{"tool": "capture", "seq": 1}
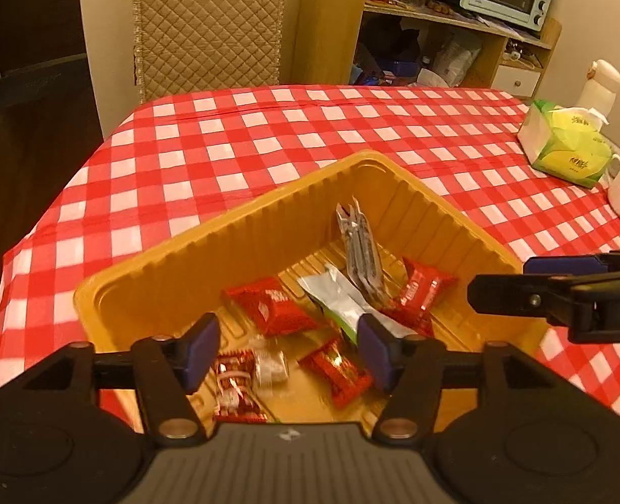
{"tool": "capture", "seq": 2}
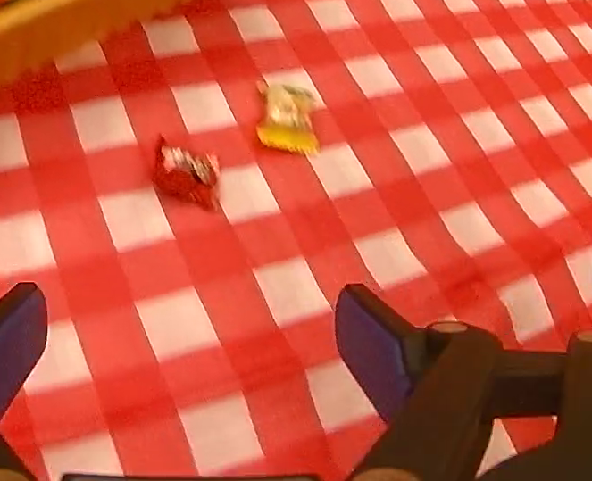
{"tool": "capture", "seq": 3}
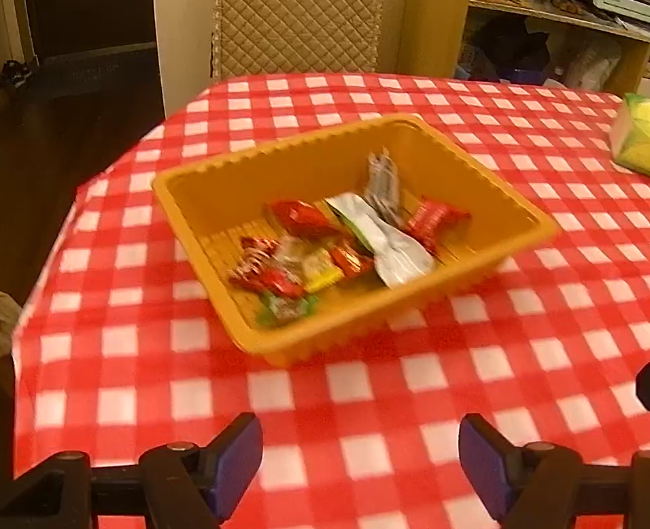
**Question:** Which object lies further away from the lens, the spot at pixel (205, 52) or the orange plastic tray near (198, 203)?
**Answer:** spot at pixel (205, 52)

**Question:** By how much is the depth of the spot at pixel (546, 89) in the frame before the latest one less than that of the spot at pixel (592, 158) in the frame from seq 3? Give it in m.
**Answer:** 0.178

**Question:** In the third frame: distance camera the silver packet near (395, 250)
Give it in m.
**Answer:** 0.427

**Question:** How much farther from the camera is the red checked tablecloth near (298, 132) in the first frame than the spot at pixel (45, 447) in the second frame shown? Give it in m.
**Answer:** 0.208

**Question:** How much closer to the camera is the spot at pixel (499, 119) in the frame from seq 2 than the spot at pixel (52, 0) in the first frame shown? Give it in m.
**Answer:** 1.272

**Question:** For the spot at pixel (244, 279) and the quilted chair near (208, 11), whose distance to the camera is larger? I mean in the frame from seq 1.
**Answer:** quilted chair near (208, 11)

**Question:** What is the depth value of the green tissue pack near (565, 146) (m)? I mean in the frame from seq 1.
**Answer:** 0.443

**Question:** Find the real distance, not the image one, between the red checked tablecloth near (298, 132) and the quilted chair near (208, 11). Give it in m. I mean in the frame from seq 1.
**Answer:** 0.691

